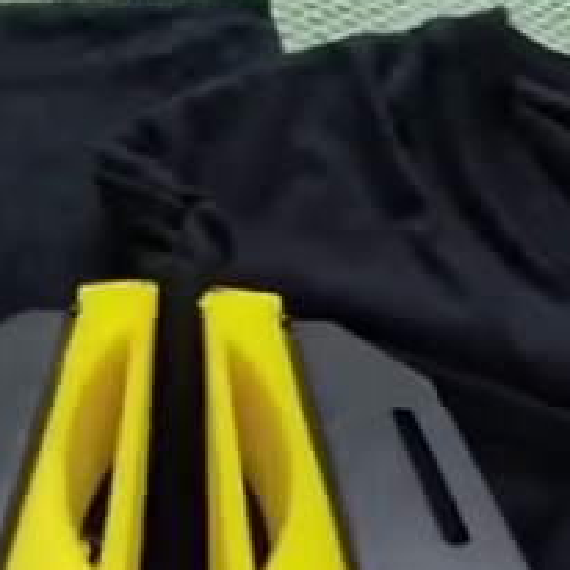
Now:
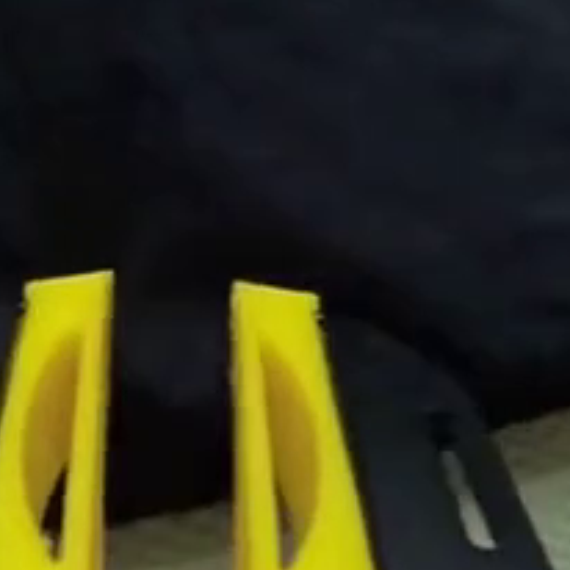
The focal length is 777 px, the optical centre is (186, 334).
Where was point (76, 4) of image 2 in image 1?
out of view
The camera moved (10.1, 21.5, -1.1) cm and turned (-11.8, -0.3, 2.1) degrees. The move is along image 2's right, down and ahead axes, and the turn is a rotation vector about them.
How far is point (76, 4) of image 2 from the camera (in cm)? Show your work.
Same point in image 1: out of view, so can't triangulate
Depth by eye ≈ 21.1 cm
